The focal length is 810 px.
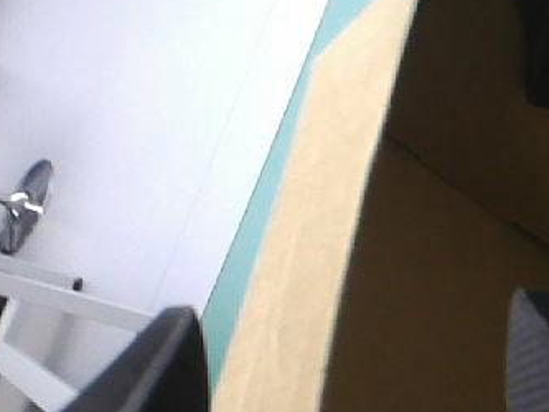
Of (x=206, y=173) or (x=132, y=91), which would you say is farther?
(x=132, y=91)

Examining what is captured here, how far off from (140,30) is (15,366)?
5.157 ft

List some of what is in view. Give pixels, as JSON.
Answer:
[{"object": "box", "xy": [384, 337]}]

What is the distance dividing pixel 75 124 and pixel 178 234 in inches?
55.64

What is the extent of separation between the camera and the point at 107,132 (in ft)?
11.635

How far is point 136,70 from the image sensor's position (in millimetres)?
3575

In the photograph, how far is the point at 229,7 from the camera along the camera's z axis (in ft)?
10.182

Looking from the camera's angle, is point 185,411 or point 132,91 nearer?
point 185,411

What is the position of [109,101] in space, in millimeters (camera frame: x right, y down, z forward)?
(-726, -467, 3665)

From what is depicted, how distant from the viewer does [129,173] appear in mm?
3215

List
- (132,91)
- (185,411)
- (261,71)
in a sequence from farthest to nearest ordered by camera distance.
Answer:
(132,91)
(261,71)
(185,411)

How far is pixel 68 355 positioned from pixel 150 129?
2.912ft

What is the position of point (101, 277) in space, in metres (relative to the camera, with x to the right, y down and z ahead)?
(-0.617, 0.254, 3.031)

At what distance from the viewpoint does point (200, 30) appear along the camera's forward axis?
323.0cm

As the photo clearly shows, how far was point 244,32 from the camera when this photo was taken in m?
2.940

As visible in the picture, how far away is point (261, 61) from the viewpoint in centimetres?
275.0

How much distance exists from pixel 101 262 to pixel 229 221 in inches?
31.09

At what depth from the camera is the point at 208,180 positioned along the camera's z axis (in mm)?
2704
